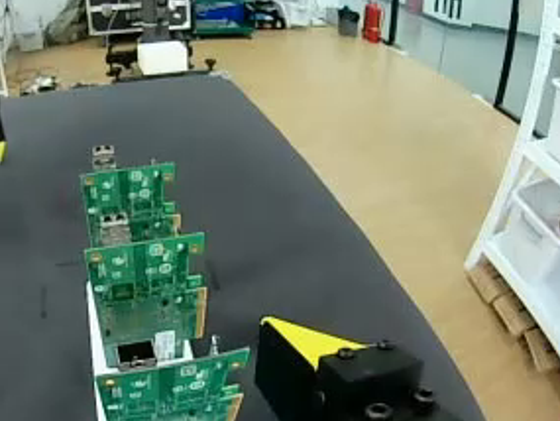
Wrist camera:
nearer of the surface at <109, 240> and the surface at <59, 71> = surface at <109, 240>
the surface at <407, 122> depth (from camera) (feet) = 8.6
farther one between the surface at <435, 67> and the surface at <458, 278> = surface at <435, 67>
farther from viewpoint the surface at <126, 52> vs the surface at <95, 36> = surface at <95, 36>
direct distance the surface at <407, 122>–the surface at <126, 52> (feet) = 6.7
